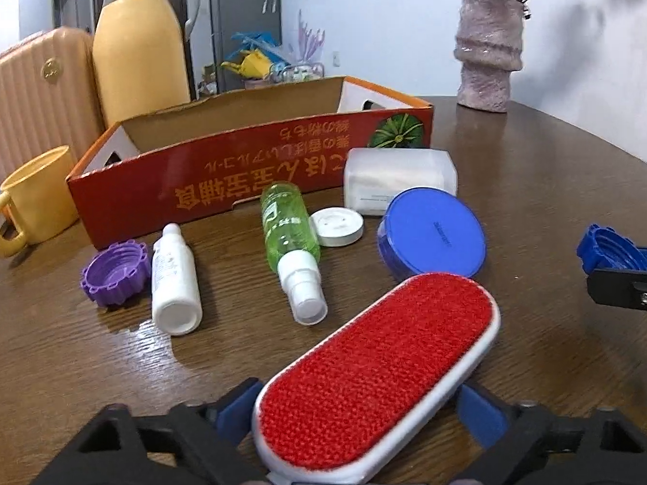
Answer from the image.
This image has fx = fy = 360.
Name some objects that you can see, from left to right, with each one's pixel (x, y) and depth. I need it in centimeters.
purple plastic cap: [120, 271]; 21.6 cm
red cardboard box: [146, 173]; 23.0 cm
white plastic bottle: [177, 309]; 17.3 cm
green spray bottle: [293, 248]; 20.1 cm
white round cap: [299, 275]; 18.7 cm
white round cap: [334, 227]; 24.9 cm
clear plastic container: [373, 177]; 25.5 cm
blue round lid: [429, 230]; 20.6 cm

